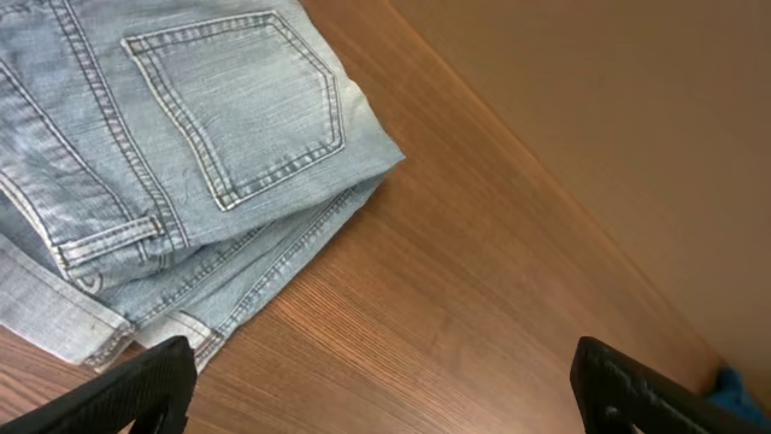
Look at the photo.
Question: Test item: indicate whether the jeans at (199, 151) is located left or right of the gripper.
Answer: left

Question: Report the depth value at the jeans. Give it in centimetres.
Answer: 26.1

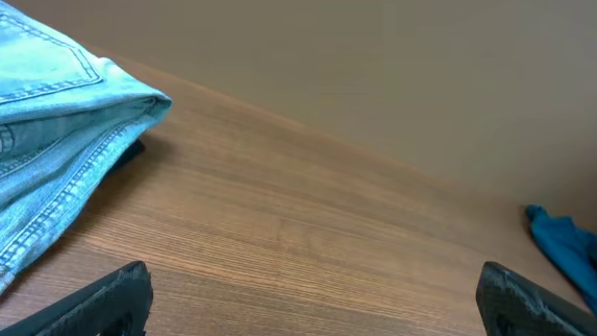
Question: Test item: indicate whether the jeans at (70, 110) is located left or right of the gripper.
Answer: left

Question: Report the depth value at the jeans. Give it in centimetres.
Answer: 26.4

